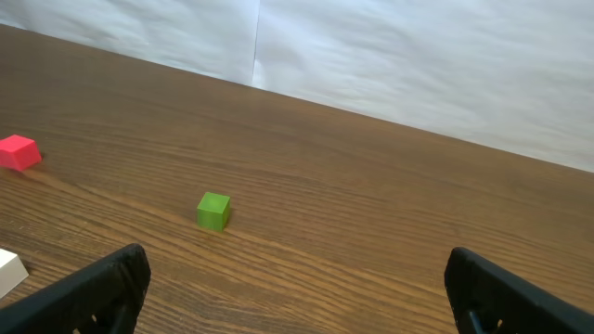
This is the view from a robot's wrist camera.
Point (x=249, y=240) or point (x=106, y=320), farther from camera? Answer: Point (x=249, y=240).
Is point (x=364, y=126) nearer to the camera than point (x=275, y=316), or the other way round? Answer: Point (x=275, y=316).
What's nearer the camera in this picture, point (x=445, y=233) or point (x=146, y=62)? Answer: Point (x=445, y=233).
distance from camera to point (x=509, y=73)? Answer: 20.6 inches.
What distance is there between point (x=106, y=320) and point (x=445, y=233)? Answer: 14.6 inches.
Calculate the distance from point (x=146, y=62) to point (x=275, y=316). Answer: 24.4 inches.
